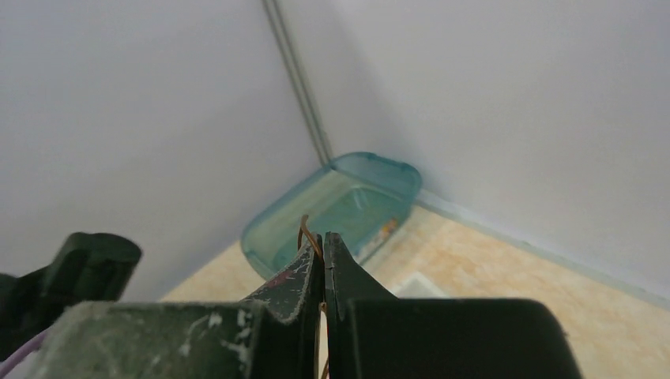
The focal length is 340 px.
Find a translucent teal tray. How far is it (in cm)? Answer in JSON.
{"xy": [356, 195], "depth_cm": 82.7}
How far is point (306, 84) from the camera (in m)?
0.840
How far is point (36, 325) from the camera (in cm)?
32.4
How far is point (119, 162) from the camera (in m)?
0.649
